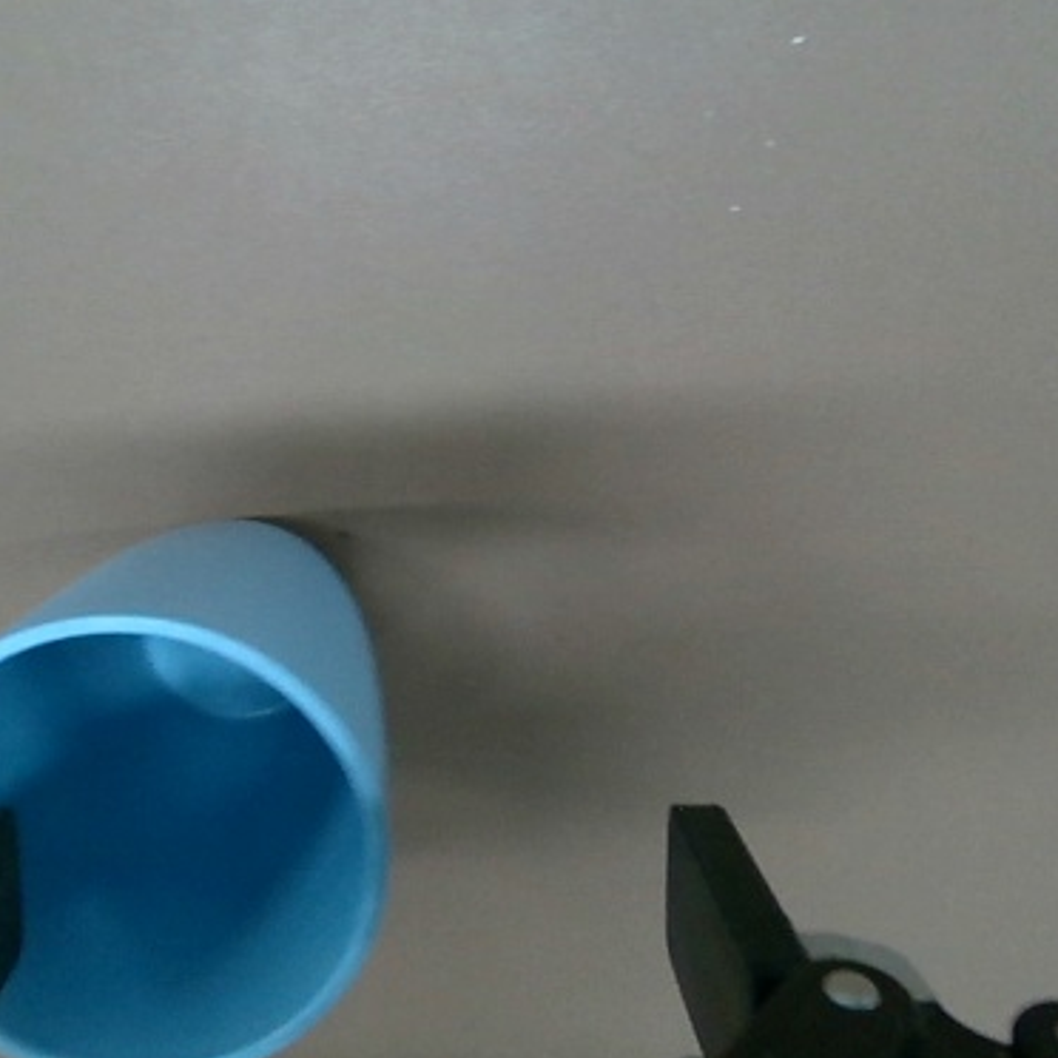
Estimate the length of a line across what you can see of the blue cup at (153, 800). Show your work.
Real size ≈ 7.3 cm
Opposite edges: (28, 619), (308, 1023)
Size in the image = sqrt((308 - 28)^2 + (1023 - 619)^2) = 492 px
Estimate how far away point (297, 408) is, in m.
0.249
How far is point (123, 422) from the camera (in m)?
0.249
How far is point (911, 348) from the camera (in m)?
0.246
